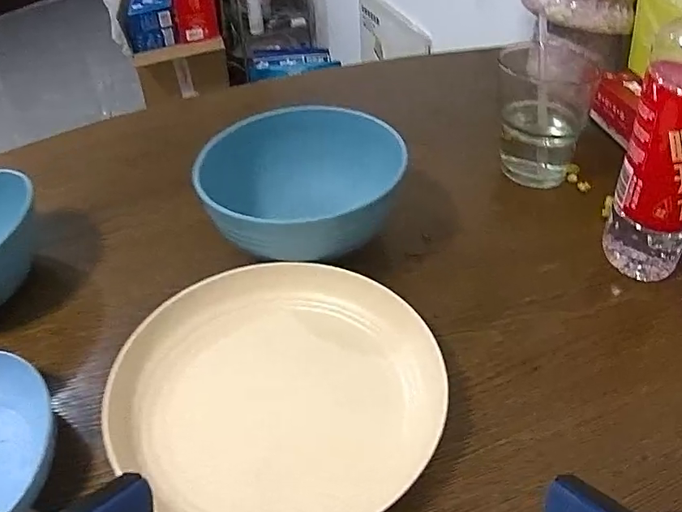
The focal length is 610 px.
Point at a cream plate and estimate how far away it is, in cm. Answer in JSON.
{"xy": [275, 403], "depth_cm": 36.2}
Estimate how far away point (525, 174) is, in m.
0.499
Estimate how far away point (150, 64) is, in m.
1.757
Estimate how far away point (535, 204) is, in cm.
48.8
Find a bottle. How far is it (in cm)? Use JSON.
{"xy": [671, 134], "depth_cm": 33.0}
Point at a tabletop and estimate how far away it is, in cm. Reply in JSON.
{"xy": [553, 320], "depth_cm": 40.3}
